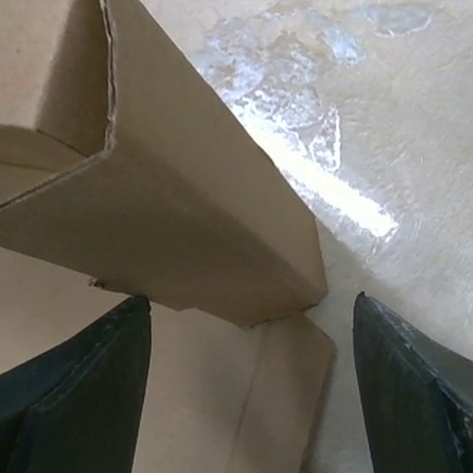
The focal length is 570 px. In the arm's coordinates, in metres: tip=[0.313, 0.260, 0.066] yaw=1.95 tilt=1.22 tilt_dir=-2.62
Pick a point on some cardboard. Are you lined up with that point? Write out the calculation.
Cardboard: at (43, 68)
Where the gripper would land if lowered straight down: (306, 334)
Offset right in the image ≈ -0.001 m
Offset up in the image ≈ 0.023 m
Image right, in the arm's axes = (cos(yaw), sin(yaw)) = (cos(1.95), sin(1.95)) = (-0.370, 0.929)
Image up, in the arm's axes = (-sin(yaw), cos(yaw)) = (-0.929, -0.370)
Move = offset right × image right + offset up × image up = -0.001 × (-0.370, 0.929) + 0.023 × (-0.929, -0.370) = (-0.021, -0.009) m
New position = tip + move = (0.313, 0.260) + (-0.021, -0.009) = (0.292, 0.251) m
Length of the move = √((-0.021)² + (-0.009)²) = 0.023 m
Lined up (within 0.02 m)? 0.023 ≥ 0.02, so no
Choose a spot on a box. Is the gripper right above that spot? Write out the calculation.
Box: at (20, 100)
Where the gripper would land if lowered straight down: (306, 334)
Offset right in the image ≈ -0.005 m
Offset up in the image ≈ 0.018 m
Image right, in the arm's axes = (cos(yaw), sin(yaw)) = (cos(1.95), sin(1.95)) = (-0.370, 0.929)
Image up, in the arm's axes = (-sin(yaw), cos(yaw)) = (-0.929, -0.370)
Move = offset right × image right + offset up × image up = -0.005 × (-0.370, 0.929) + 0.018 × (-0.929, -0.370) = (-0.015, -0.011) m
New position = tip + move = (0.313, 0.260) + (-0.015, -0.011) = (0.298, 0.249) m
Length of the move = √((-0.015)² + (-0.011)²) = 0.019 m
Lined up (within 0.02 m)? 0.019 < 0.02, so yes
